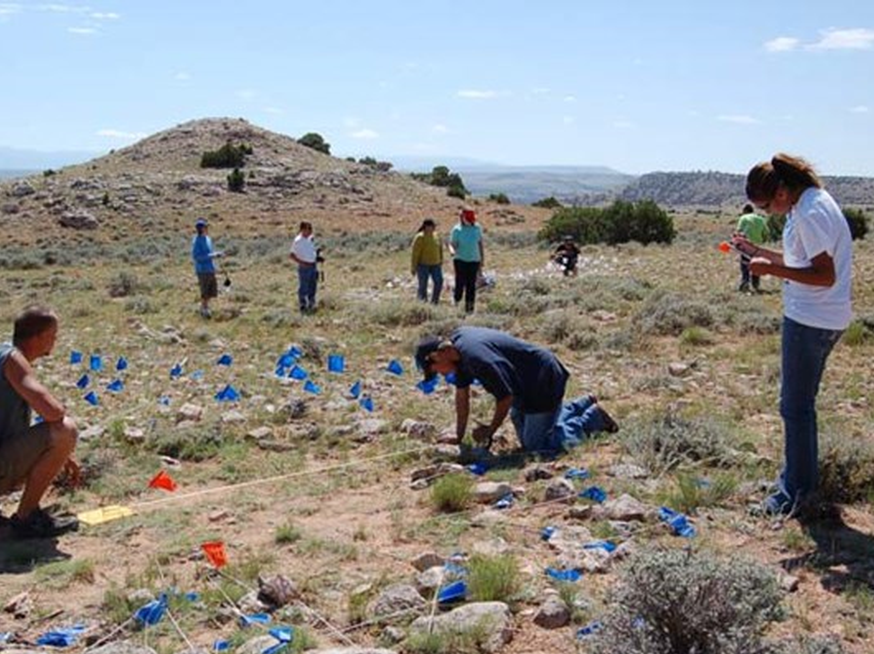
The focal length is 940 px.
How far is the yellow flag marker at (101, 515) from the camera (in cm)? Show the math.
Edge pixels: (79, 520), (131, 508)
True size across the view ≈ 35.4 cm
Size in the image = √((131 - 79)² + (520 - 508)²) = 53 px
Depth = focal length × true size / size in the image = 940 × 35.4 / 53 = 627.8 cm
